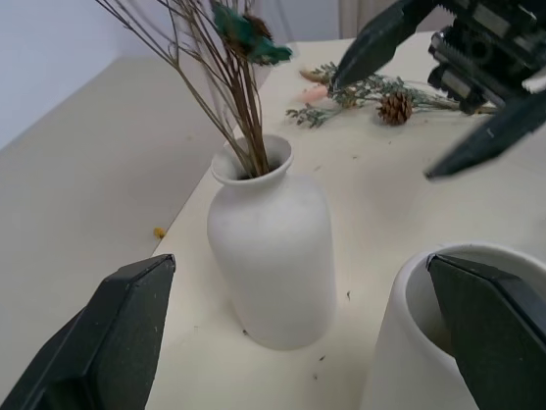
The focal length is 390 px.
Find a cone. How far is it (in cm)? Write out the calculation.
Location: (395, 107)
Endpoints: (378, 111), (412, 106)
Span in pixels = sqrt((412 - 378)**2 + (111 - 106)**2) = 34 px
Actual span ~ 3.8 cm
Distance = focal length * actual span / span in pixels = 390 * 3.8 / 34 = 43.6 cm
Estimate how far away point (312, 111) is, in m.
0.52
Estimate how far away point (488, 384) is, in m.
0.08
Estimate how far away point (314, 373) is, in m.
0.27
